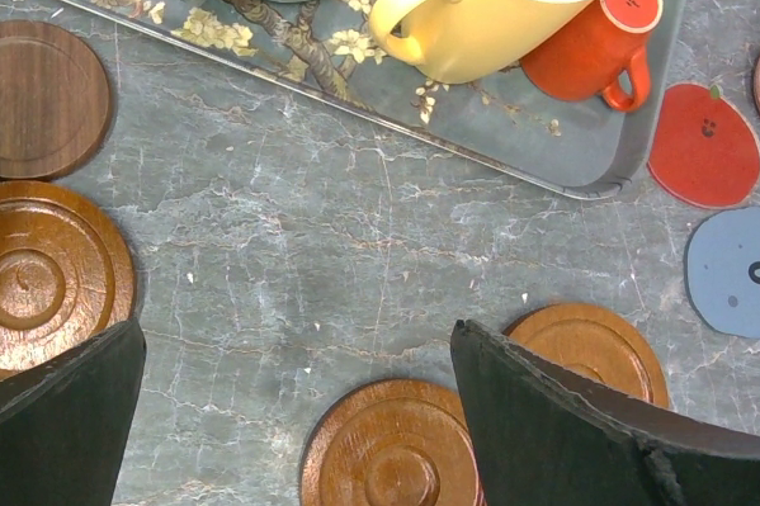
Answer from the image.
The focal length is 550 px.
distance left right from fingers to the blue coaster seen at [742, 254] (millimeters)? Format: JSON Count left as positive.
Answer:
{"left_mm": -278}
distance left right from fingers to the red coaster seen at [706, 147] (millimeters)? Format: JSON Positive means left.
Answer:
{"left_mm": -260}
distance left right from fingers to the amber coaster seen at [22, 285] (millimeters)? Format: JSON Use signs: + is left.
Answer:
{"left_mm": 139}
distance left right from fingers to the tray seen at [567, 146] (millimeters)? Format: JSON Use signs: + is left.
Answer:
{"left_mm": -163}
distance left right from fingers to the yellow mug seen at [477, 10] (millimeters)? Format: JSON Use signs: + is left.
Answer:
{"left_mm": -79}
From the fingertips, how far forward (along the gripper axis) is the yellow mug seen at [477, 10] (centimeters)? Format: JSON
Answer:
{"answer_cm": 16}
